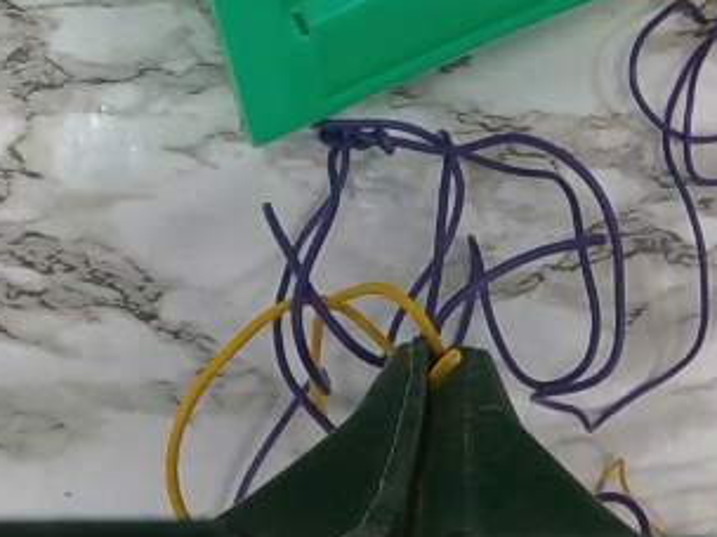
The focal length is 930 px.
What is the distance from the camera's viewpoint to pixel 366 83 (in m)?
0.18

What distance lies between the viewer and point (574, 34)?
0.742ft

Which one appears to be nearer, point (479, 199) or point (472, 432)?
point (472, 432)

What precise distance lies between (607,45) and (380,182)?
6.9 centimetres

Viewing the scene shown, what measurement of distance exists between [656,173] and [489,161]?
0.157 ft

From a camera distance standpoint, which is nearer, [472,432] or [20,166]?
[472,432]

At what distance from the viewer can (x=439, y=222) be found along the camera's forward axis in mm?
220

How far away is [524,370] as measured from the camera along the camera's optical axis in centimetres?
22.9

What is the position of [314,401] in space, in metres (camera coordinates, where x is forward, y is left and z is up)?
(0.216, 0.009, -0.031)

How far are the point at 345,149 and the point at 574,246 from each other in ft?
0.21

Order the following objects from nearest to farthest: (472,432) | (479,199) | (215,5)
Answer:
(472,432)
(215,5)
(479,199)

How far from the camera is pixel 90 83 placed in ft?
0.65

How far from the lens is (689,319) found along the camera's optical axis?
9.49 inches

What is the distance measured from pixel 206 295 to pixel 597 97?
108mm

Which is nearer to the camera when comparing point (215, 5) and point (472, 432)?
point (472, 432)

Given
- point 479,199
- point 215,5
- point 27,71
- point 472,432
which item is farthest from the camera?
point 479,199

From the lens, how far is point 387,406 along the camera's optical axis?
4.50 inches

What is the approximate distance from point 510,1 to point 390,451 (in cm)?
11.4

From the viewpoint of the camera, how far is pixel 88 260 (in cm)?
20.2

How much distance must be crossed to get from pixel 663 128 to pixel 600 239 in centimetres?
3.4

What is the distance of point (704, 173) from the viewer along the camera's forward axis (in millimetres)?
239

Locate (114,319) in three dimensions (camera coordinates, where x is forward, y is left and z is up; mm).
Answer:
(204, 51, -11)

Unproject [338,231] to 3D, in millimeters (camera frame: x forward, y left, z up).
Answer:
(215, 4, 8)
